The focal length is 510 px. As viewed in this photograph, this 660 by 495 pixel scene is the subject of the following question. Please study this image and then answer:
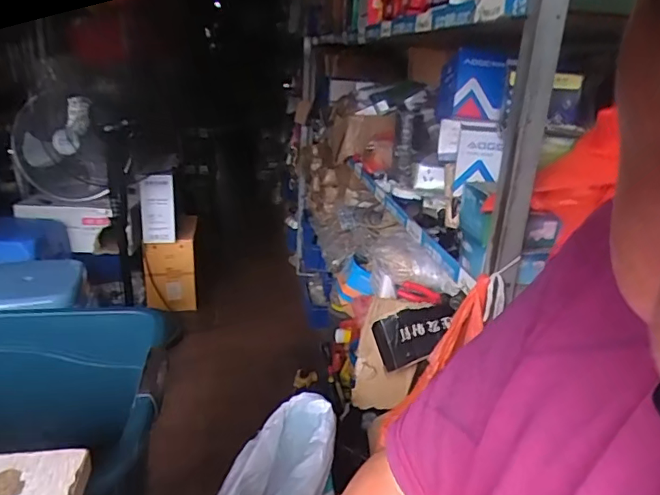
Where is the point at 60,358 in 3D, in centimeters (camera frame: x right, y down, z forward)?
(-45.0, 18.6, 85.5)

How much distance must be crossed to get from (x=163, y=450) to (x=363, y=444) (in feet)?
2.530

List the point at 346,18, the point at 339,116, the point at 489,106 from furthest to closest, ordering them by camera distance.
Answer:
the point at 339,116
the point at 346,18
the point at 489,106

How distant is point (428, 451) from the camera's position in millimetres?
313

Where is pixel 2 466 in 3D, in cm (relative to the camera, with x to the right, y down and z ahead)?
(-29.3, 19.6, 45.8)

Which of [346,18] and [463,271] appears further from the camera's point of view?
[346,18]

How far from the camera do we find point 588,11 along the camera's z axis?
1.718ft

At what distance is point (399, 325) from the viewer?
3.018 feet

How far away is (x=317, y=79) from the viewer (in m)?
1.832

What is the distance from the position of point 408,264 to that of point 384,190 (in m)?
0.191

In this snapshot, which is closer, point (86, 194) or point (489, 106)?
point (489, 106)

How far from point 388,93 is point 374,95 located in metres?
0.052

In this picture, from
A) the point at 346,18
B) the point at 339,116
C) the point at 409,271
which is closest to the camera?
the point at 409,271

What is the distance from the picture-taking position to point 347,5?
1244 mm

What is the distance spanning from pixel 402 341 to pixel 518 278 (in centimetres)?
33.2

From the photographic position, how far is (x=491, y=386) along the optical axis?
27.1 centimetres

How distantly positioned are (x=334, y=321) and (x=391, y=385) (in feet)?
4.243

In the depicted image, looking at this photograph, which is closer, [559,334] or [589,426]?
[589,426]

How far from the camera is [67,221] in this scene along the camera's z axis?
2.254m

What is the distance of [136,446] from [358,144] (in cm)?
97.2

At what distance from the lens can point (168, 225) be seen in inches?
91.37

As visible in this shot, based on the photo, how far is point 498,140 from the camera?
725mm

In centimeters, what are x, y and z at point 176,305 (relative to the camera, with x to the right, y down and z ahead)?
(-75.0, 28.4, 249.6)
